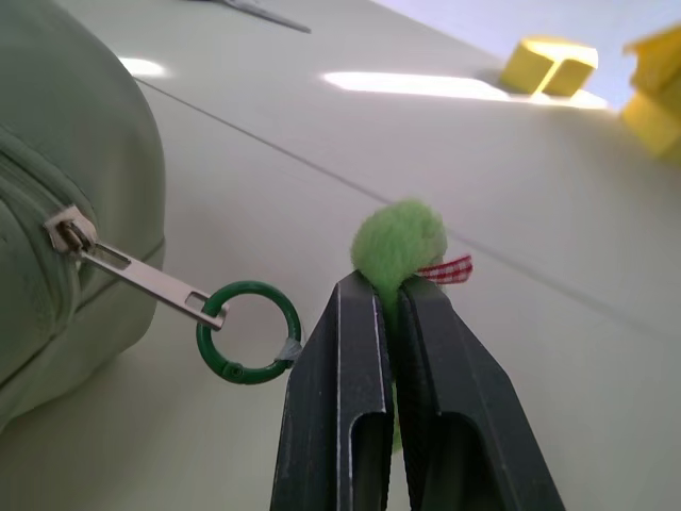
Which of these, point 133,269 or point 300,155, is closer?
point 133,269

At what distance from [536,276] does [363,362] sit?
274mm

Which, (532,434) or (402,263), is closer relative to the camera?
(532,434)

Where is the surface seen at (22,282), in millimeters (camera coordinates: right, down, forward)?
(-69, 6, 93)

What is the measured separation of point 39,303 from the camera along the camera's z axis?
0.318ft

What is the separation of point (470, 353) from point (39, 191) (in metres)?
0.099

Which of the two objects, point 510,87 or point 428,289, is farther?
point 510,87

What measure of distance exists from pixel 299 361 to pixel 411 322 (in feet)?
0.068

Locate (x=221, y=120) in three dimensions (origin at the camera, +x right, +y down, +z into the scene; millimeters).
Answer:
(-83, -100, 310)

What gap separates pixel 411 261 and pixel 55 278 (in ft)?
0.270

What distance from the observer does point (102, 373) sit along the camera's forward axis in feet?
0.461

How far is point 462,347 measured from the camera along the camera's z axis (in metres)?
0.067

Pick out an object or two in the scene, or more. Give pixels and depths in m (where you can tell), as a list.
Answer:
- slider [64, 230]: 0.097 m
- green ring [249, 330]
- green plush keychain [400, 236]: 0.090 m

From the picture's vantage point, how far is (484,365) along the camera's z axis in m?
0.065

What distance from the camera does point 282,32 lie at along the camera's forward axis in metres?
0.451

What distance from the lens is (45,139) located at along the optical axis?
0.327 feet

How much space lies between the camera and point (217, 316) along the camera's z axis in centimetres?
10.5

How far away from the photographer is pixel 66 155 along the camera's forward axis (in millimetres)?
103
